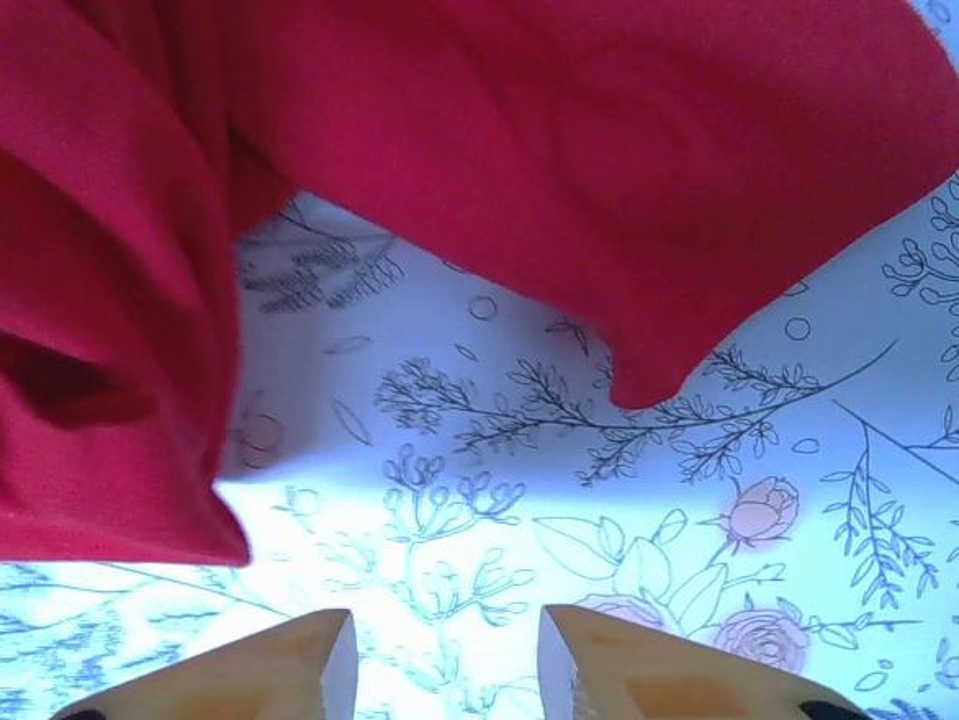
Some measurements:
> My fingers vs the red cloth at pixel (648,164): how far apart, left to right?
right by 4.6 centimeters
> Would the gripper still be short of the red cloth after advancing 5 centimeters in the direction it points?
yes
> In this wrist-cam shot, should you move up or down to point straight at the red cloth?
up
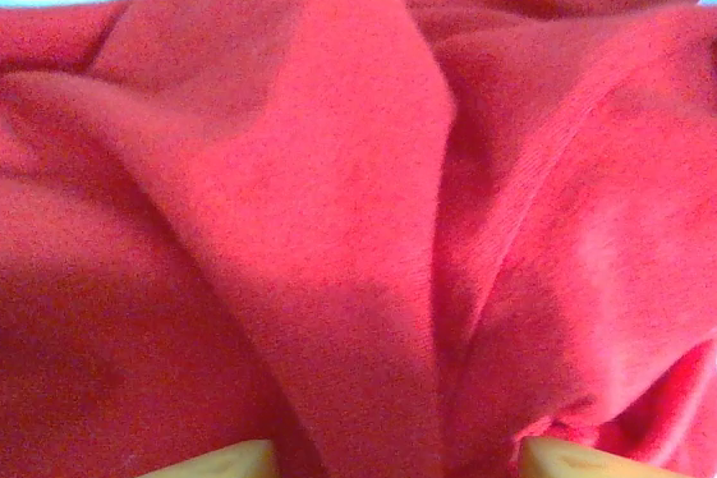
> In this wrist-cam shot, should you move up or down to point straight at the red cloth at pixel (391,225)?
up
